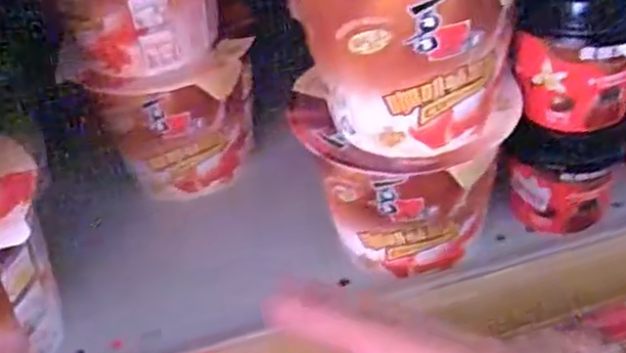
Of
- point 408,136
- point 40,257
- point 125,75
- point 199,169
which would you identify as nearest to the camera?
point 408,136

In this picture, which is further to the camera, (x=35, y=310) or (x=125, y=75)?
(x=125, y=75)

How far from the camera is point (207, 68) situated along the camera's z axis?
0.386 m

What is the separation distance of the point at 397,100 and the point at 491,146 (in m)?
0.060

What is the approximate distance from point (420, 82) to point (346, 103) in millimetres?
38

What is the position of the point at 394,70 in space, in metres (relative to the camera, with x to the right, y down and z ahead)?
(0.031, -0.040, 0.277)

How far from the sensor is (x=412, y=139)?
0.974 feet

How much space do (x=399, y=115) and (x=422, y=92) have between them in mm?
14

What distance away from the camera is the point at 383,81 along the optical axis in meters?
0.281

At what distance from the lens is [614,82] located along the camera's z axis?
0.313 meters

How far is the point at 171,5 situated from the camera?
0.358 metres

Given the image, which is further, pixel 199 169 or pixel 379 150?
pixel 199 169

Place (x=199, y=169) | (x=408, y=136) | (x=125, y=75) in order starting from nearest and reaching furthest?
(x=408, y=136) → (x=125, y=75) → (x=199, y=169)

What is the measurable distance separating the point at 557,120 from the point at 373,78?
10.2 cm

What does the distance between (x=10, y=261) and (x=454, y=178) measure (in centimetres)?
18.6

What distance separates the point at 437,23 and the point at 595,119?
0.110 meters

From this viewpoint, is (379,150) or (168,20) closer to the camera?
(379,150)

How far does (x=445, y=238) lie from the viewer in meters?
0.339

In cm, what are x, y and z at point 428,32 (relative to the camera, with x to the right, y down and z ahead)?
(4.1, -5.1, 25.8)

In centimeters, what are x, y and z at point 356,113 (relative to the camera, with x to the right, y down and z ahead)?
(1.8, -2.6, 30.2)

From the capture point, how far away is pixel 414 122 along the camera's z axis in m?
0.291

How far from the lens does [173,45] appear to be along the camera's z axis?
378 mm

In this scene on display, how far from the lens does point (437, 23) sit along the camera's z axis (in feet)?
0.839
